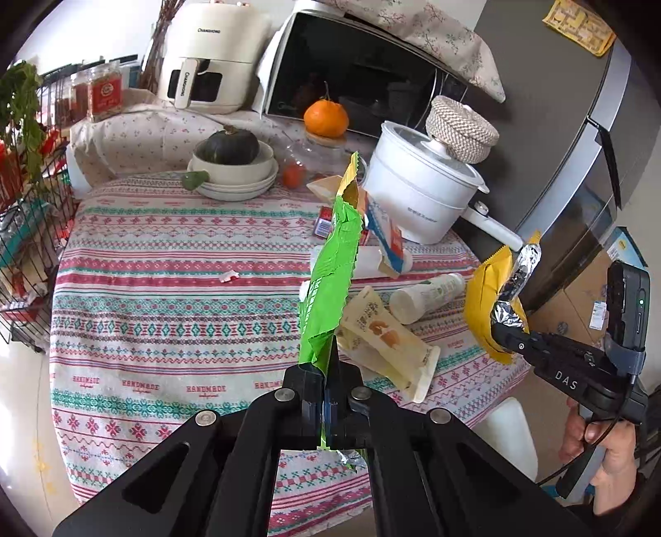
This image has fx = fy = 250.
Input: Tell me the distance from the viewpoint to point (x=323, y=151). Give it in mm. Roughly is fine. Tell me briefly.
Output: From the lens, point (x=323, y=151) is about 419 millimeters away.
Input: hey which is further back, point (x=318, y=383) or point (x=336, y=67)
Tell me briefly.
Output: Of point (x=318, y=383) and point (x=336, y=67), the more remote from the camera is point (x=336, y=67).
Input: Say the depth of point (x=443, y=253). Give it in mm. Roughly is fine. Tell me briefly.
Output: From the lens, point (x=443, y=253) is about 495 millimeters away.
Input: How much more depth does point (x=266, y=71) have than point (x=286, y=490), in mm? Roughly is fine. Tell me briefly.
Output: The depth of point (x=266, y=71) exceeds that of point (x=286, y=490) by 214 millimeters.
